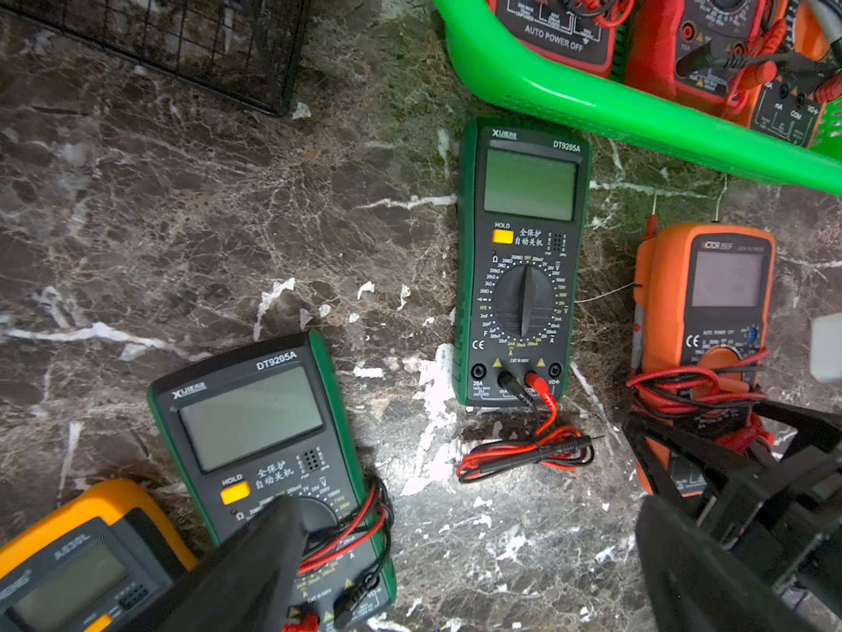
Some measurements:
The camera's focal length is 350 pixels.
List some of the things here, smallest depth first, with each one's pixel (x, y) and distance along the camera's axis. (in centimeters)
green multimeter: [244, 428], 19.0 cm
red multimeter: [555, 30], 19.4 cm
red multimeter: [665, 31], 20.7 cm
green multimeter: [522, 198], 22.3 cm
orange multimeter: [702, 292], 22.5 cm

